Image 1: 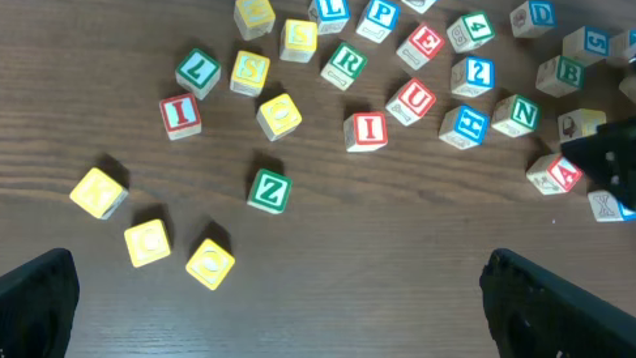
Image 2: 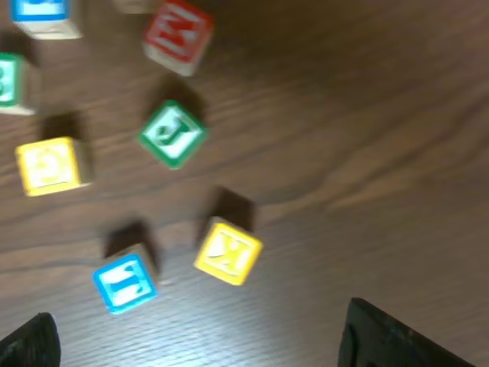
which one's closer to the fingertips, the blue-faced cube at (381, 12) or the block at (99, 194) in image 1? The block
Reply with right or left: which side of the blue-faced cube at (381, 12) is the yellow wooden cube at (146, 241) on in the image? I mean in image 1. Left
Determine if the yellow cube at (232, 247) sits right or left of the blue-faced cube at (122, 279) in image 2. Right
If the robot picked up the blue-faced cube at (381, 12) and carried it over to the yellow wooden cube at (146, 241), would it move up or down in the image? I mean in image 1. Down
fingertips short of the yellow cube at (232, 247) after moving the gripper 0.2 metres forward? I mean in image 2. No
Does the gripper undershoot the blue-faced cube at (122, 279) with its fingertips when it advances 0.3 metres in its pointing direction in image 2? No
